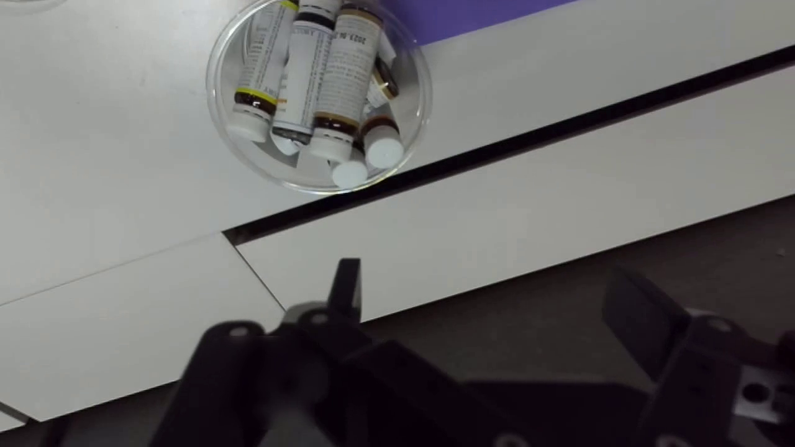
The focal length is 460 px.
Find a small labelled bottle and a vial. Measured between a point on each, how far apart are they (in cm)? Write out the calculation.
Small labelled bottle: at (266, 58), depth: about 23.4 cm
Vial: at (313, 25), depth: about 22.8 cm
Gap across the image: about 2.9 cm
Depth gap = 23.4 - 22.8 = 0.6 cm
Total distance = sqrt(gap across the image^2 + depth gap^2) = sqrt(2.9^2 + 0.6^2) = 3.0 cm
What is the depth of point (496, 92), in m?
0.332
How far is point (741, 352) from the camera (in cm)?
10.8
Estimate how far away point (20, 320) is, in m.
0.412
